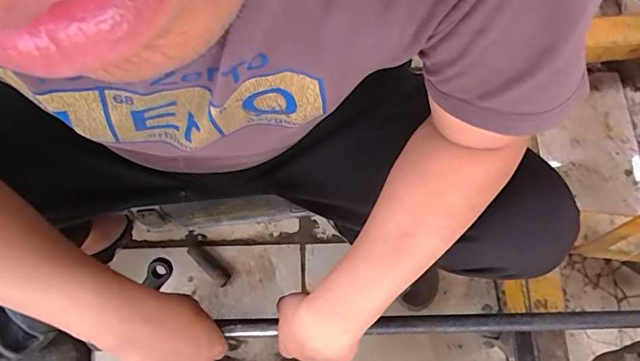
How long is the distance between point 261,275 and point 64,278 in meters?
0.54

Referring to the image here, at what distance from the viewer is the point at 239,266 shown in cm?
88.9

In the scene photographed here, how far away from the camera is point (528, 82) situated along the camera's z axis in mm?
262

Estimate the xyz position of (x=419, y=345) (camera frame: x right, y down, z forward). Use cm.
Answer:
(19.9, 33.1, 88.5)

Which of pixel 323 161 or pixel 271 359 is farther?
pixel 271 359

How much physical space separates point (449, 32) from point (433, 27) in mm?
11

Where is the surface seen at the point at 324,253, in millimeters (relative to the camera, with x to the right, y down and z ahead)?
(9, 150, 914)

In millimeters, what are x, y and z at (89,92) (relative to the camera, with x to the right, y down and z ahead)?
(-149, -56, 286)

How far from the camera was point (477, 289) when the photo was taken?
0.92 meters

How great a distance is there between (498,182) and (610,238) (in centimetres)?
46.3

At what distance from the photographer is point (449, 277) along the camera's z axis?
91.9 centimetres

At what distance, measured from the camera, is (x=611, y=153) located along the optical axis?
101.7 cm

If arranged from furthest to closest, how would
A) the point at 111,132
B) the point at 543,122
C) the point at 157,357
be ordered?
the point at 157,357
the point at 111,132
the point at 543,122

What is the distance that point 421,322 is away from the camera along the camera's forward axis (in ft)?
1.77

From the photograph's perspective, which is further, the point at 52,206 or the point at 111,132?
the point at 52,206

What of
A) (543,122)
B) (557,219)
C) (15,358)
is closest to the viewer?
(543,122)

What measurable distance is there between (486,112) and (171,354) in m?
0.35

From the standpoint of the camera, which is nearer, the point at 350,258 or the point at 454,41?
the point at 454,41

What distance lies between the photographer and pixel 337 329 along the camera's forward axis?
414mm

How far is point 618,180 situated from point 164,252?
3.263ft

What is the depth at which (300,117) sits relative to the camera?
34.6 cm

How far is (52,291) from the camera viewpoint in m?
0.37

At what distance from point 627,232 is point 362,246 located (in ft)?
1.75
